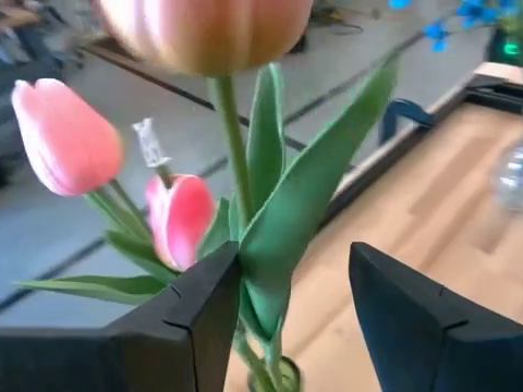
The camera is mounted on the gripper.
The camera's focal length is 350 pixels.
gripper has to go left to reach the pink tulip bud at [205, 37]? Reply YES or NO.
YES
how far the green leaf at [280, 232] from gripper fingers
About 1.7 cm
